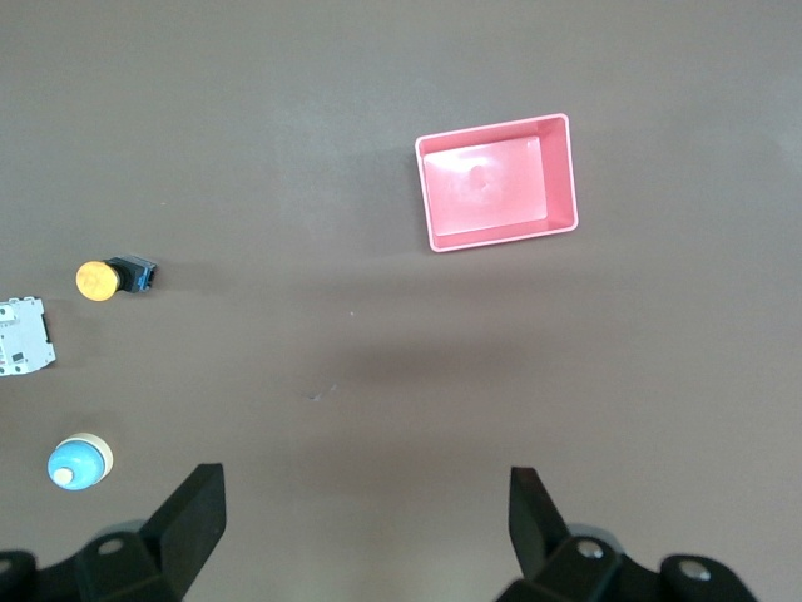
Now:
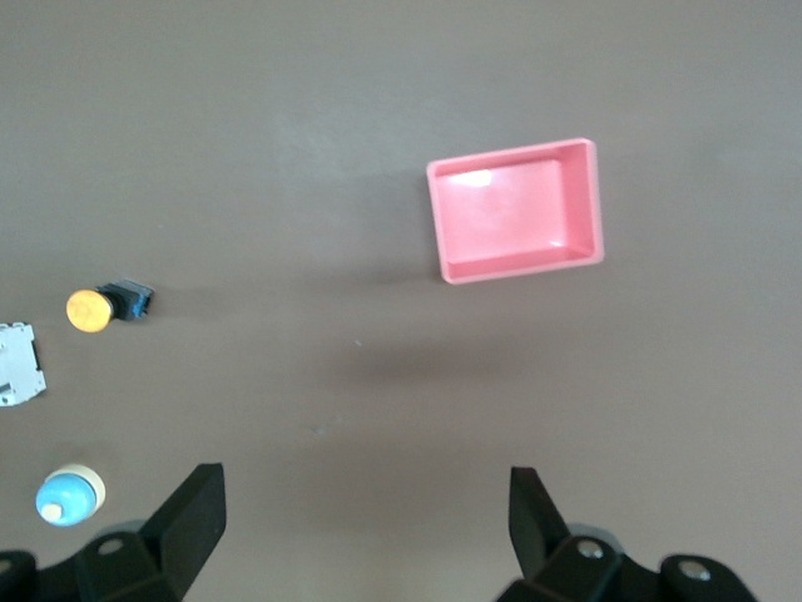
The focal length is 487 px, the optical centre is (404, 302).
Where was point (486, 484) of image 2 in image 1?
[475, 448]
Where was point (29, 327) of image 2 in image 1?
[39, 301]
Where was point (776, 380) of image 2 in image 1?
[749, 346]
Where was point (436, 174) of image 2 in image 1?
[423, 150]
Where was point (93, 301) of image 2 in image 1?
[101, 272]
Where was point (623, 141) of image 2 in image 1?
[601, 118]
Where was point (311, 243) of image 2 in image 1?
[306, 218]
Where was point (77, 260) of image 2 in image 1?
[84, 236]
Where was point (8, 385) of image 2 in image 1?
[20, 354]
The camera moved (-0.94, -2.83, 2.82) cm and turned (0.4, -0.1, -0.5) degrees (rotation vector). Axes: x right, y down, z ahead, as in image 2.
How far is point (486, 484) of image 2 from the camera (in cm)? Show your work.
In image 1: (475, 448)
Lens distortion: small
Corrected for the turn = (475, 448) rotated by (-0.4, 0.1, 0.5) degrees = (475, 452)
Shift in y = 452 - 484 = -32 px
Pixels from centre = 452 - 302 = 150 px
Depth = (focal length * move down - pixels from centre * move ahead) / shift = (487 * (-2.83) - 150 * 2.82) / (-32) = (-1378.21 - 423) / (-32) = -1801.21 / (-32) = 56.3 cm
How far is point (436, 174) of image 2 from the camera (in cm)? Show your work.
In image 1: (423, 150)
Lens distortion: small
Corrected for the turn = (423, 150) rotated by (-0.4, 0.1, 0.5) degrees = (425, 154)
Shift in y = 154 - 174 = -20 px
Pixels from centre = 154 - 302 = -148 px
Depth = (focal length * move down - pixels from centre * move ahead) / shift = (487 * (-2.83) - (-148) * 2.82) / (-20) = (-1378.21 - (-417.36)) / (-20) = -960.85 / (-20) = 48.0 cm
